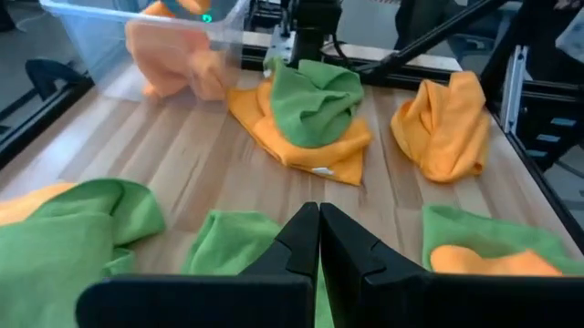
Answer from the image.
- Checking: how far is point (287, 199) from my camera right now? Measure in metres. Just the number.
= 0.376
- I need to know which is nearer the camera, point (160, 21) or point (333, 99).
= point (160, 21)
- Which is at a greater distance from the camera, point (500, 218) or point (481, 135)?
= point (481, 135)
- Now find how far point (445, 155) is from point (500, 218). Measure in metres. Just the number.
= 0.110
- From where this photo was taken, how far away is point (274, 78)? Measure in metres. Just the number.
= 0.500
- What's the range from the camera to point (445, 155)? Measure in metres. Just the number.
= 0.436
